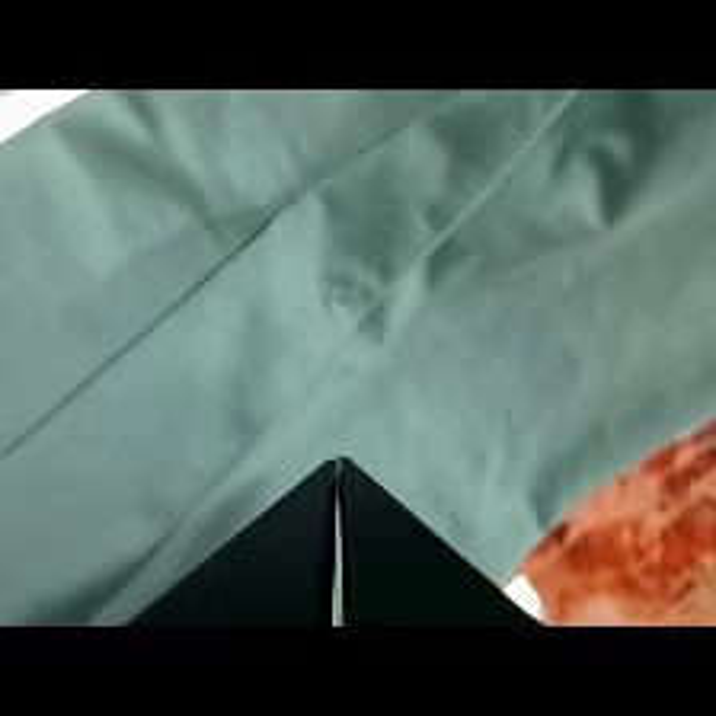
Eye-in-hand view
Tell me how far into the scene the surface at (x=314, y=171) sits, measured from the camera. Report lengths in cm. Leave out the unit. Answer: 20.9
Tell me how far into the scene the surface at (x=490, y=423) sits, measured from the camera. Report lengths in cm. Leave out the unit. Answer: 24.4
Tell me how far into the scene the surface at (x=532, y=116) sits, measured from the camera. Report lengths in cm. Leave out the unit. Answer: 24.9
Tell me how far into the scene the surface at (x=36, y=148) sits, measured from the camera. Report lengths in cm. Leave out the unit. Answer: 17.2
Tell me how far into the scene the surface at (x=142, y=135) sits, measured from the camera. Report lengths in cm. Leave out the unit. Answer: 18.4
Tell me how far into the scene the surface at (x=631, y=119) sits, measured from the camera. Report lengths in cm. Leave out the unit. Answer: 27.0
